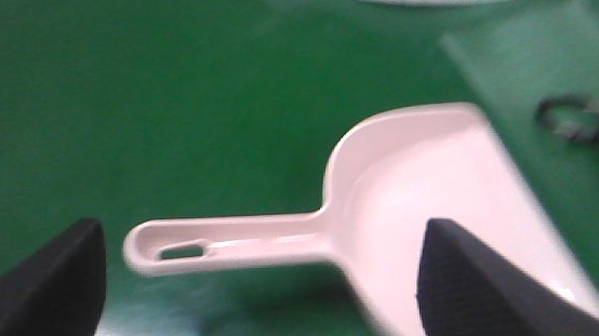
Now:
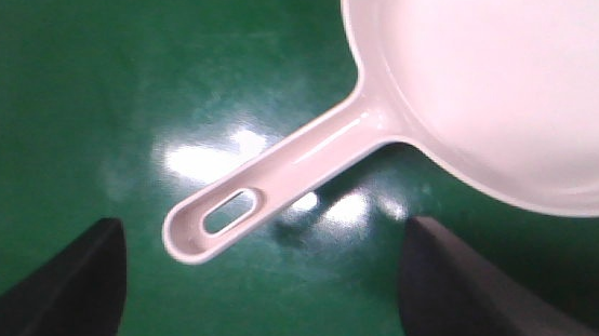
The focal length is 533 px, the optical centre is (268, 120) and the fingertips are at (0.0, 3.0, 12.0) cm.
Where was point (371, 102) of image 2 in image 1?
[324, 227]
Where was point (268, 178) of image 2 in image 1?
[222, 243]
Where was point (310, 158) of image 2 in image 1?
[259, 243]
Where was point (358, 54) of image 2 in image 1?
[329, 191]
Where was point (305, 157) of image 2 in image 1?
[255, 240]
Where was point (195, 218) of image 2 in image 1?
[155, 245]
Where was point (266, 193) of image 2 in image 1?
[216, 250]
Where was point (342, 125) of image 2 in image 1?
[294, 233]
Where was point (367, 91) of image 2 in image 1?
[324, 218]
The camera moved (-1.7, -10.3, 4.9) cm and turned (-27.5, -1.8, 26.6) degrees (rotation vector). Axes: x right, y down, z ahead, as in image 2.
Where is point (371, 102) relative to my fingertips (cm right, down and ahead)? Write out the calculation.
Same point in image 1: (324, 227)
Lens distortion: small
Without the rotation = (324, 227) rotated by (27.5, 1.8, -26.6) degrees = (325, -68)
Parallax in y = -68 - 102 = -170 px
Pixels from centre = -68 - 120 = -188 px
Depth = (focal length × move down - pixels from centre × move ahead) / parallax = (533 × (-10.3) - (-188) × 4.9) / (-170) = (-5489.9 - (-921.2)) / (-170) = -4568.7 / (-170) = 26.9 cm
Right of the camera = (x - centre x) × depth / focal length = (371 - 268) × 26.9 / 533 = 5.2 cm
Down from the camera = (y - centre y) × depth / focal length = (102 - 120) × 26.9 / 533 = -0.9 cm
From the fingertips = (right, down, depth) - fingertips = (5.2, -0.9, 26.9) - (0.0, 3.0, 12.0) = (5.2, -3.9, 14.9) cm
Would the fingertips close on that exact spot? no
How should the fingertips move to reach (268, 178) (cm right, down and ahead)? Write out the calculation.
Same point in image 1: (222, 243)
Lens distortion: small
Without the rotation = (222, 243) rotated by (27.5, 1.8, -26.6) degrees = (239, -5)
Parallax in y = -5 - 178 = -183 px
Pixels from centre = -5 - 120 = -125 px
Depth = (focal length × move down - pixels from centre × move ahead) / parallax = (533 × (-10.3) - (-125) × 4.9) / (-183) = (-5489.9 - (-612.5)) / (-183) = -4877.4 / (-183) = 26.7 cm
Right of the camera = (x - centre x) × depth / focal length = (268 - 268) × 26.7 / 533 = 0.0 cm
Down from the camera = (y - centre y) × depth / focal length = (178 - 120) × 26.7 / 533 = 2.9 cm
From the fingertips = (right, down, depth) - fingertips = (0.0, 2.9, 26.7) - (0.0, 3.0, 12.0) = (0.0, -0.1, 14.7) cm
Would the fingertips close on that exact spot? no
